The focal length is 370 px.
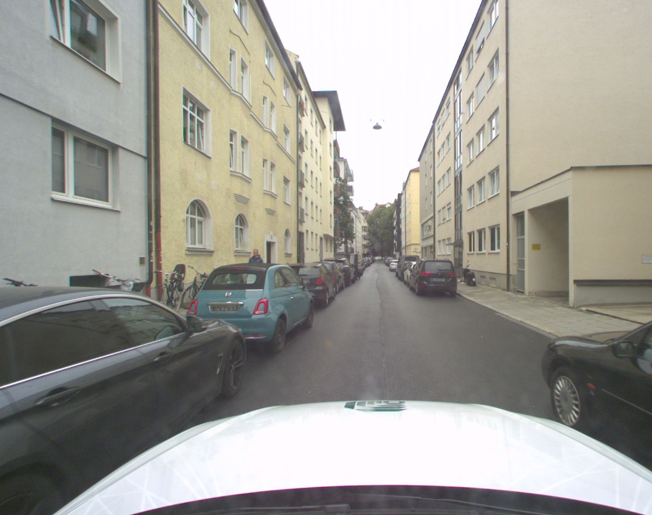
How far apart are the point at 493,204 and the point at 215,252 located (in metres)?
12.9

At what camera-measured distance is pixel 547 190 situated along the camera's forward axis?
38.6 feet

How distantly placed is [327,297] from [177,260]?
15.1 ft

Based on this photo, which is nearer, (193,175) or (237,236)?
(193,175)

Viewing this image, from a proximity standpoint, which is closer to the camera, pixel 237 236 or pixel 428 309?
pixel 428 309

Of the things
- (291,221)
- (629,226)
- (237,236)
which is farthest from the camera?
(291,221)

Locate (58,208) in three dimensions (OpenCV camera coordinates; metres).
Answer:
(-4.72, -0.86, 7.28)

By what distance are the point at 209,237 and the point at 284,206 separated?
10505 millimetres

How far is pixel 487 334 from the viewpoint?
7210 mm

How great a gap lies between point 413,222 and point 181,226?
5555 centimetres

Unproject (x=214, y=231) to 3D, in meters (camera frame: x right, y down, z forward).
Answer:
(-3.86, -0.88, 13.70)

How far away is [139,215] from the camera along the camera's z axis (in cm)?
953

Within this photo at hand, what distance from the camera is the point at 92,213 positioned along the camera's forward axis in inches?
316

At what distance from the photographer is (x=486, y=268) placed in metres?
18.8

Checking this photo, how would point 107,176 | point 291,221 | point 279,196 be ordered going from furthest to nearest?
point 291,221, point 279,196, point 107,176

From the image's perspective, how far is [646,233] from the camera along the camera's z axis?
9.71 meters

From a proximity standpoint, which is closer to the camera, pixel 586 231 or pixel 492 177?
pixel 586 231

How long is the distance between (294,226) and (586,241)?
62.6 feet

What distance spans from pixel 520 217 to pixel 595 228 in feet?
16.2

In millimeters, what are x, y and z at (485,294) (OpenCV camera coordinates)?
(6679, 1548, 14723)

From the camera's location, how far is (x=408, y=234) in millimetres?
71851

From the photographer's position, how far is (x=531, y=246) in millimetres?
13388

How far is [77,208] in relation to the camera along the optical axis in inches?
303
